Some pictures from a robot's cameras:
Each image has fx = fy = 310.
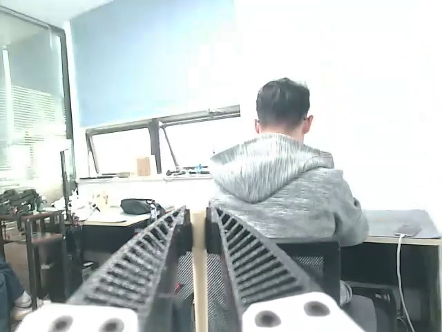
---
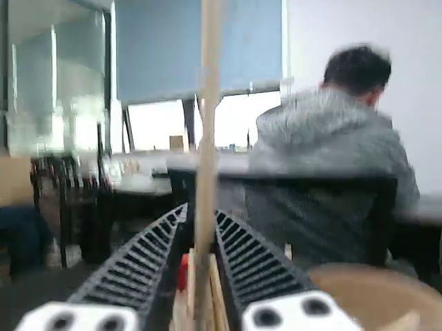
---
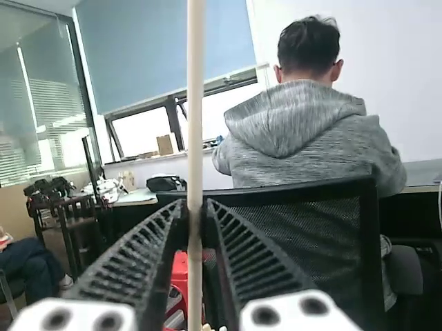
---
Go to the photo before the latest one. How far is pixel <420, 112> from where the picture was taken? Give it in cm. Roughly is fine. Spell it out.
One hundred sixty-seven centimetres.

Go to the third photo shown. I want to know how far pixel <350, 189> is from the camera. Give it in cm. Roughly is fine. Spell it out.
Sixty-one centimetres.

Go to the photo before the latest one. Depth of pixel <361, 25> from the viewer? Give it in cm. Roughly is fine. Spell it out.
One hundred eighty-six centimetres.

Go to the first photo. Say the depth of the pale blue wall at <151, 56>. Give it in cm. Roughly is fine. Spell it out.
Two hundred fifty-nine centimetres.

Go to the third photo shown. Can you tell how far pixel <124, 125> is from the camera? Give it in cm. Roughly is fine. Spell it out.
Three hundred centimetres.

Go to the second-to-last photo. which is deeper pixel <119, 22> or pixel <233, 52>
Pixel <119, 22>.

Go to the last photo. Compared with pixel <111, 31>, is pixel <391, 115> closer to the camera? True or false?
True.

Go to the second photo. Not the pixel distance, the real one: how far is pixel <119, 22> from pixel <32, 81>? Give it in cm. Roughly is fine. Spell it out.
Ninety-five centimetres.

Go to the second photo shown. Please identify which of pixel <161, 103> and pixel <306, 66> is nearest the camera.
Pixel <306, 66>.

